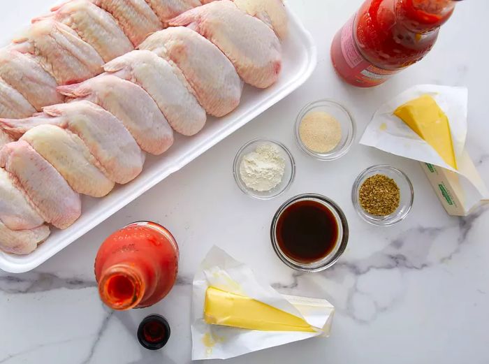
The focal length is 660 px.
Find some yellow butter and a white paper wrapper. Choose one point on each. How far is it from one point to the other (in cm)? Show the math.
Yellow butter: pixel (249, 314), depth: about 61.4 cm
White paper wrapper: pixel (256, 290), depth: about 62.1 cm
Gap across the image: about 2.2 cm
Depth gap = 62.1 - 61.4 = 0.7 cm
Straight-line distance = sqrt(gap across the image^2 + depth gap^2) = sqrt(2.2^2 + 0.7^2) = 2.3 cm
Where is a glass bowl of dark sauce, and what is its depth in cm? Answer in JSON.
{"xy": [309, 233], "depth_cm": 63.7}
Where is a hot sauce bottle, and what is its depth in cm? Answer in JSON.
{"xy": [136, 266], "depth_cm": 51.0}
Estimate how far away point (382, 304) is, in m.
0.648
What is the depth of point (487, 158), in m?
0.652
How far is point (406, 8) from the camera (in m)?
0.520
